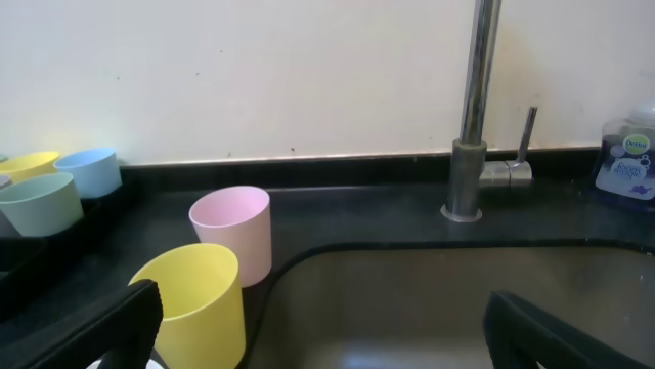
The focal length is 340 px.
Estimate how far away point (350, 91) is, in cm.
44.3
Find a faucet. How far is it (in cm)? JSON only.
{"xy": [476, 103], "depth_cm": 34.2}
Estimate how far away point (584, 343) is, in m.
0.063
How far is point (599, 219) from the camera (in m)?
0.375
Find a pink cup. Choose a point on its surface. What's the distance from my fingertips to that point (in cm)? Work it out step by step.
Where the fingertips would meet: at (326, 291), depth ≈ 9.9 cm
Pink cup: at (232, 231), depth ≈ 28.3 cm
Ahead = object depth - fingertip depth = 28.3 - 9.9 = 18.4 cm
Right of the fingertips ≈ -7.9 cm
Down from the fingertips ≈ 0.6 cm
Straight-line distance = sqrt(ahead^2 + right^2 + down^2) = sqrt(18.4^2 + (-7.9)^2 + 0.6^2) = 20.0 cm
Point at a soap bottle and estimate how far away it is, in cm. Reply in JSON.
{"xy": [625, 154], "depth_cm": 38.0}
